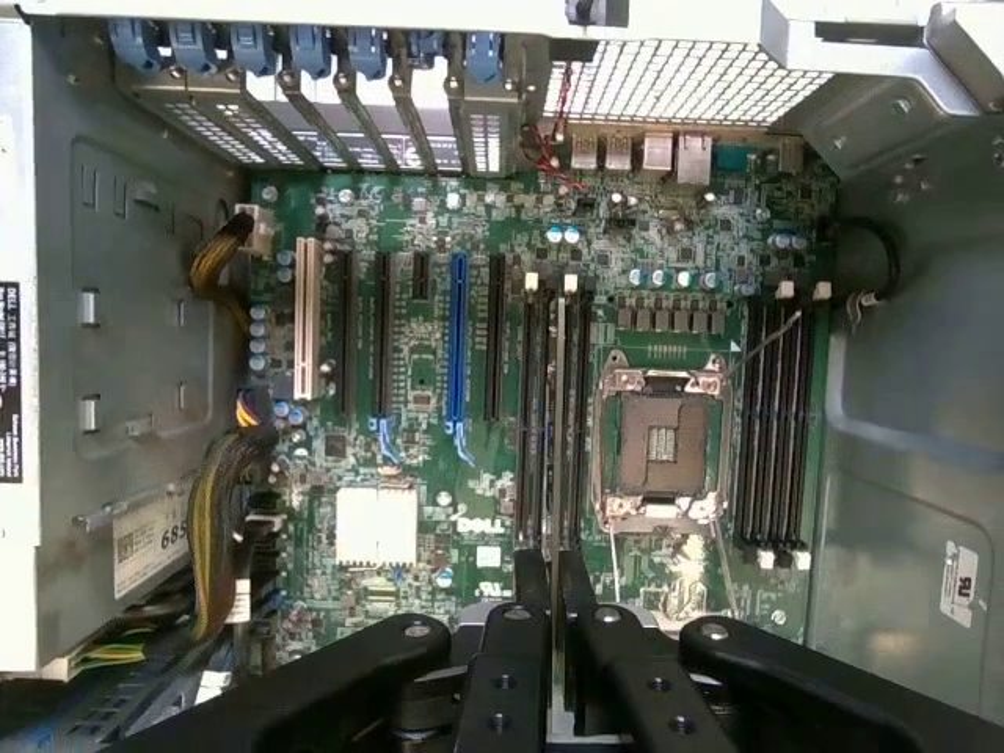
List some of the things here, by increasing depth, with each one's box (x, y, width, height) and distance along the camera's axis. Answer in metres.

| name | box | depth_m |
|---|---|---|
| black yellow cable bundle | [188, 428, 87, 214] | 0.264 |
| black yellow cable bundle | [190, 212, 64, 119] | 0.273 |
| black yellow cable bundle | [235, 392, 27, 36] | 0.313 |
| white PCI slot | [293, 238, 30, 162] | 0.327 |
| black PCIe slot | [336, 249, 22, 165] | 0.332 |
| blue PCIe slot | [446, 253, 29, 213] | 0.334 |
| black RAM slot | [413, 253, 17, 48] | 0.334 |
| black PCIe slot | [485, 254, 22, 166] | 0.334 |
| black RAM slot | [373, 253, 19, 164] | 0.336 |
| black PCIe slot | [563, 292, 30, 257] | 0.337 |
| green motherboard | [249, 143, 587, 517] | 0.339 |
| black PCIe slot | [786, 311, 30, 235] | 0.339 |
| black PCIe slot | [756, 306, 27, 237] | 0.342 |
| black PCIe slot | [769, 304, 33, 240] | 0.344 |
| black RAM slot | [532, 290, 22, 242] | 0.344 |
| black RAM slot | [516, 293, 25, 253] | 0.346 |
| black PCIe slot | [736, 300, 28, 243] | 0.348 |

